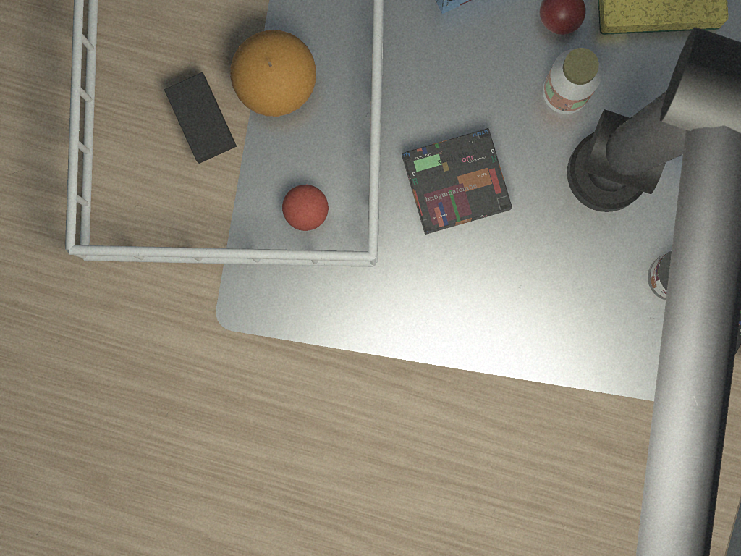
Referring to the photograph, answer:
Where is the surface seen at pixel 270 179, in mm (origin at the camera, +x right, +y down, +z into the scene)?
(-94, -92, 1522)

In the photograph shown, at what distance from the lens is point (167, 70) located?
5.024 ft

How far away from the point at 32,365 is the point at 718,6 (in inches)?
28.17

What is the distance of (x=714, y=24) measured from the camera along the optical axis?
1.50m

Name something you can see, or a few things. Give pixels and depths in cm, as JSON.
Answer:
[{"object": "ball", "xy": [562, 15], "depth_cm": 148.7}, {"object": "bottle", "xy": [572, 80], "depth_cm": 140.6}]

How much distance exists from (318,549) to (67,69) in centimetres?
50.8

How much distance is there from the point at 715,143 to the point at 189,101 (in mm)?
711

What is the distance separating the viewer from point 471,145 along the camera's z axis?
1494 mm

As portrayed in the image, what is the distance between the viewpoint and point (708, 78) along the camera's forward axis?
2.890ft

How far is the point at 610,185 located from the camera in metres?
1.44

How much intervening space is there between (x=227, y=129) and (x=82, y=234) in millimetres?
166

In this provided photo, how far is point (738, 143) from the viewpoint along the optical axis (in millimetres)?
892

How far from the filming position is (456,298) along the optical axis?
151.2 centimetres

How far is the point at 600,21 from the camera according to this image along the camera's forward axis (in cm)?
152.3

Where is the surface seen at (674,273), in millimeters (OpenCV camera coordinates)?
(173, -3, 921)
